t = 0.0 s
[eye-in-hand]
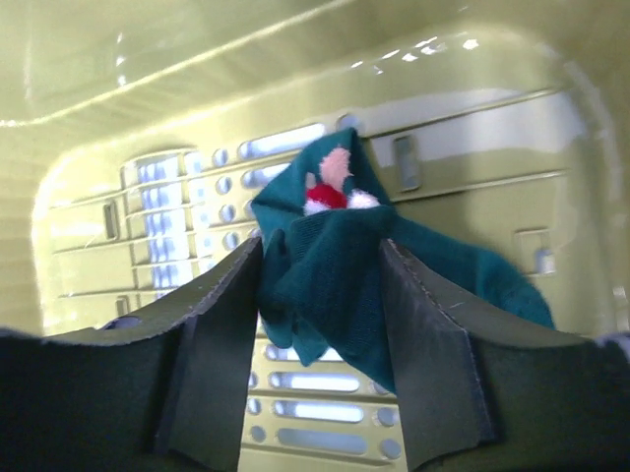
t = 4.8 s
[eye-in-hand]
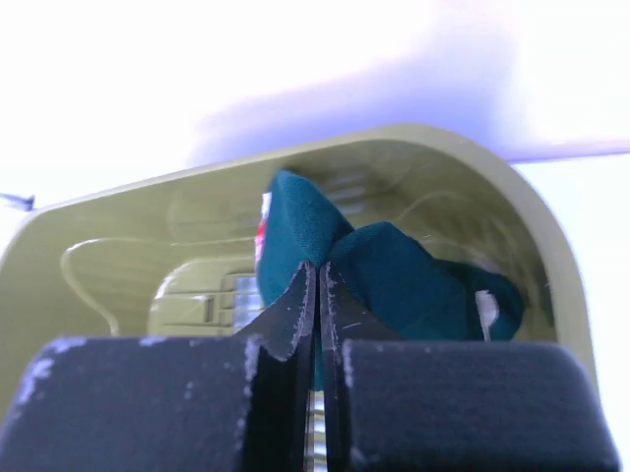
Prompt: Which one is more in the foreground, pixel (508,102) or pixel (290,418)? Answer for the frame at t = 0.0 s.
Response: That's pixel (508,102).

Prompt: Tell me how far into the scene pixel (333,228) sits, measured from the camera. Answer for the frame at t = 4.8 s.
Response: 15.6 cm, roughly.

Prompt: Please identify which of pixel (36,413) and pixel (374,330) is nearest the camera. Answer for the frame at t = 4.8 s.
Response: The closer one is pixel (36,413).

